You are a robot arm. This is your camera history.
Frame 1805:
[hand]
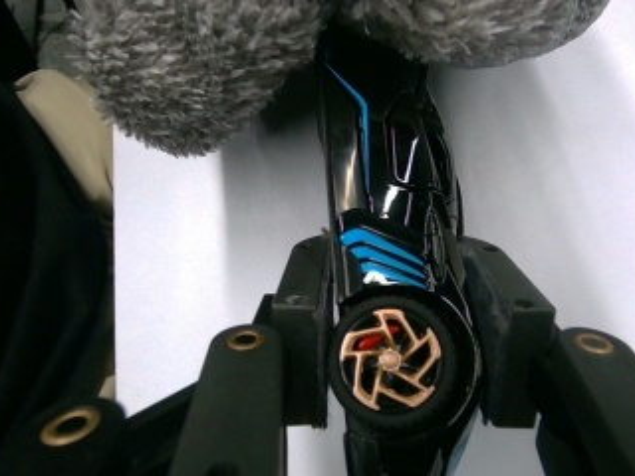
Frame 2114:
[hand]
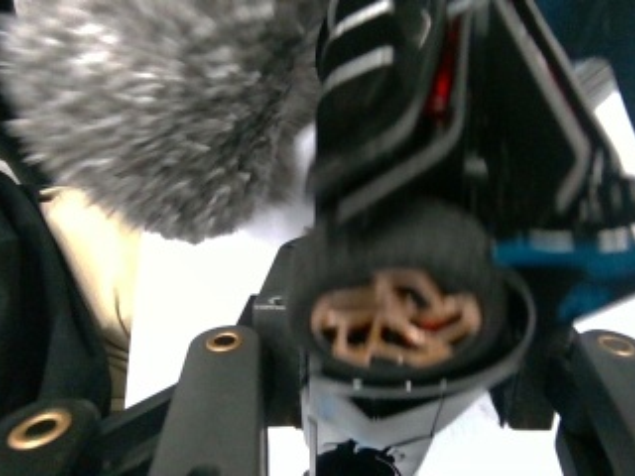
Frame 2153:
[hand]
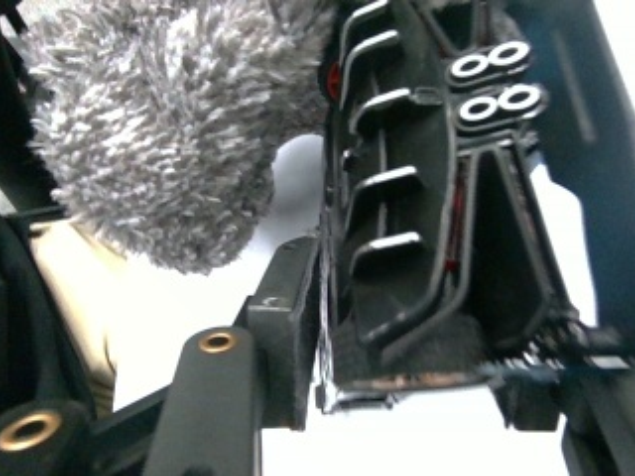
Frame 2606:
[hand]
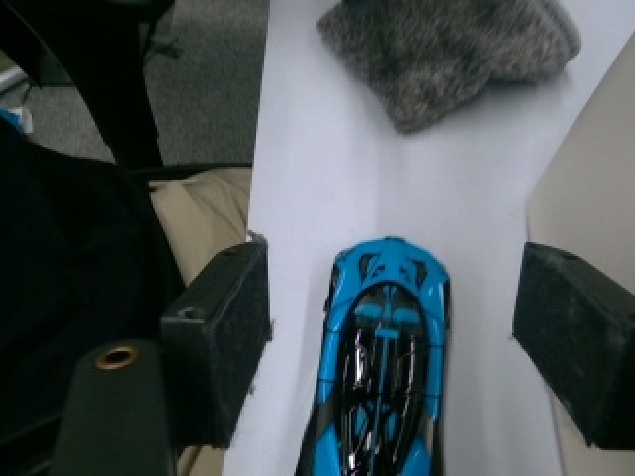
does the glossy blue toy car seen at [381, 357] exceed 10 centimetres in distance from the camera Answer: Yes.
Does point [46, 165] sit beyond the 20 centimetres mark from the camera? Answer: Yes.
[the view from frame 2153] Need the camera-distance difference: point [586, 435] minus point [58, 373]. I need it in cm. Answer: Approx. -20.4 centimetres.
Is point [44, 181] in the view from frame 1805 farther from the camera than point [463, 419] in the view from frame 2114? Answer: Yes.
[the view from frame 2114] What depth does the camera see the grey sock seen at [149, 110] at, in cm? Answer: Approx. 7.2 centimetres.
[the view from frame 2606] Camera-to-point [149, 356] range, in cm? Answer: Approx. 6.7 centimetres.
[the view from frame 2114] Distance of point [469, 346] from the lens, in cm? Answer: Approx. 6.2 centimetres.
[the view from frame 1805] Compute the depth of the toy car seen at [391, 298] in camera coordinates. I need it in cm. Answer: Approx. 7.2 centimetres.
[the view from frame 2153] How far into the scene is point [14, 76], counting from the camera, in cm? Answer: Approx. 38.5 centimetres.
